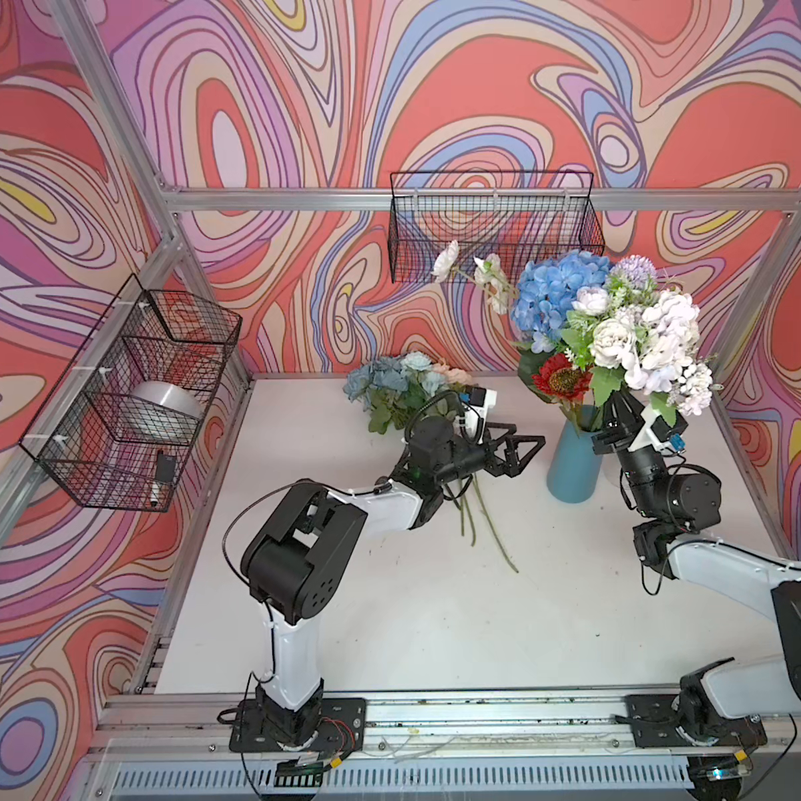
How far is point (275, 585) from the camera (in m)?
0.51
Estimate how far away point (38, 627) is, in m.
0.65
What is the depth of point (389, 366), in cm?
111.5
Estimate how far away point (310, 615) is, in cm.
51.9
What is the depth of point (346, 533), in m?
0.52
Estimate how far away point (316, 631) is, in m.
0.60
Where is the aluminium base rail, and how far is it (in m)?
(479, 736), 0.738 m
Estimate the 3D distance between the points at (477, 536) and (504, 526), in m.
0.06
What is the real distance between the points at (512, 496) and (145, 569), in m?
0.70
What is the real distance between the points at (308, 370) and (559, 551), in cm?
76.8
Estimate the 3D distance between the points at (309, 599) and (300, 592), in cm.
1.4
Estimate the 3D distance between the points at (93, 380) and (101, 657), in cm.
43.1
